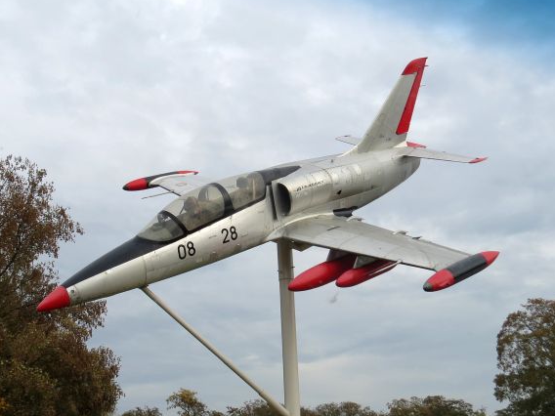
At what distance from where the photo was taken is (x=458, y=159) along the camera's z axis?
20323mm

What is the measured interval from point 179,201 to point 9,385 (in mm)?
12308

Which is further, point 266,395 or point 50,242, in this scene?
point 50,242

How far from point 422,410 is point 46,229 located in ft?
115

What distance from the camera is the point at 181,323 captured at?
15.4 metres

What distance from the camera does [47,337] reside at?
26094 millimetres

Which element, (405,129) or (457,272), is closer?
(457,272)

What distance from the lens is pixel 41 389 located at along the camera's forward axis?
23755mm

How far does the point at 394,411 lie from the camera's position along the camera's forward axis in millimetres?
55303

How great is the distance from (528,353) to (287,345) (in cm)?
2869

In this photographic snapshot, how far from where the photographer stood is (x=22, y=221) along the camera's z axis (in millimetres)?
27026

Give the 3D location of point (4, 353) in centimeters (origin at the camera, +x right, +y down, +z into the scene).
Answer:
(-956, 511, 2519)

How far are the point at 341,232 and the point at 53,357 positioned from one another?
14271mm

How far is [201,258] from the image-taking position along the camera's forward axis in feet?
50.9

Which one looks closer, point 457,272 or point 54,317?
point 457,272

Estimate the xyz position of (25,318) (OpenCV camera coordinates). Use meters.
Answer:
(-9.58, 4.22, 27.43)

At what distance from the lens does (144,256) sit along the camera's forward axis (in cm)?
1455

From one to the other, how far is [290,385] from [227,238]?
14.0 feet

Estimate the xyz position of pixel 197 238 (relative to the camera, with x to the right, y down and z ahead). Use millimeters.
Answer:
(-1690, 653, 15367)

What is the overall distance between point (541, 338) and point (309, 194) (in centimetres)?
2954

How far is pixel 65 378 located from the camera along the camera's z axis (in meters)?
26.4

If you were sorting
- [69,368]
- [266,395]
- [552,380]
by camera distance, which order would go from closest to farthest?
[266,395] < [69,368] < [552,380]

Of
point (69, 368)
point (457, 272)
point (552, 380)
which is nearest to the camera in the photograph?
point (457, 272)
